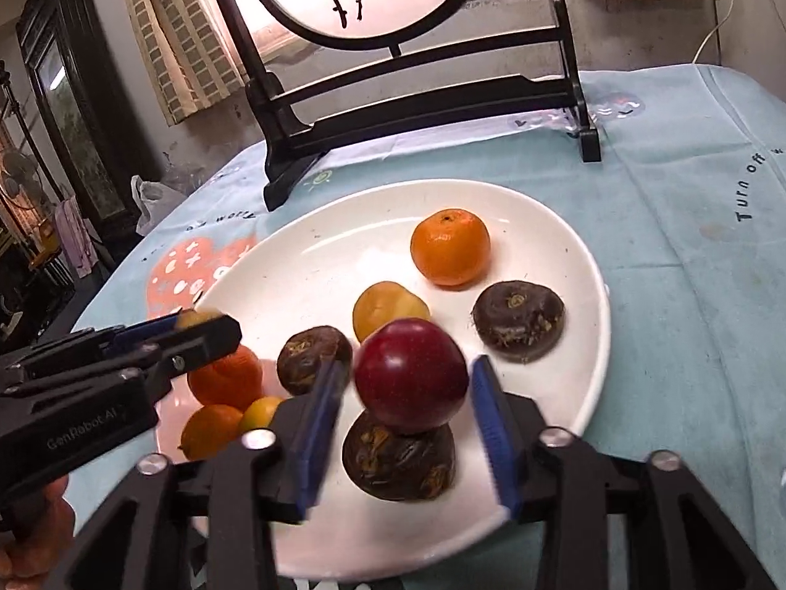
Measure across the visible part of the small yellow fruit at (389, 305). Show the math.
Physical size ≈ 3.4 cm
Opposite edges: (352, 318), (417, 296)
Apparent size = √((417 − 352)² + (318 − 296)²) = 69 px
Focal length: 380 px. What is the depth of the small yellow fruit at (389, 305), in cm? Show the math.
Distance from the camera = focal length × physical size ÷ apparent size = 380 × 3.4 ÷ 69 = 18.7 cm
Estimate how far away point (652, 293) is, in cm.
17.5
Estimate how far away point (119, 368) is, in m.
0.095
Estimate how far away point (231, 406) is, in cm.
17.7
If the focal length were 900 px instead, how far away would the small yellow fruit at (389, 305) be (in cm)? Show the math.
Distance from the camera = focal length × physical size ÷ apparent size = 900 × 3.4 ÷ 69 = 44.3 cm
